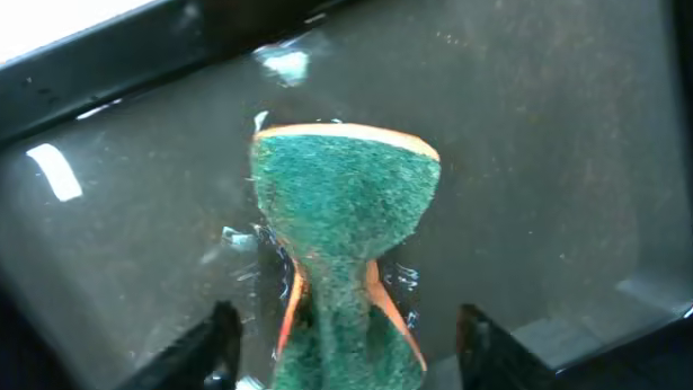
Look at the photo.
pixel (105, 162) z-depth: 0.12 metres.
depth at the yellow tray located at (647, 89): Not in this picture.
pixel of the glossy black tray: (574, 139)
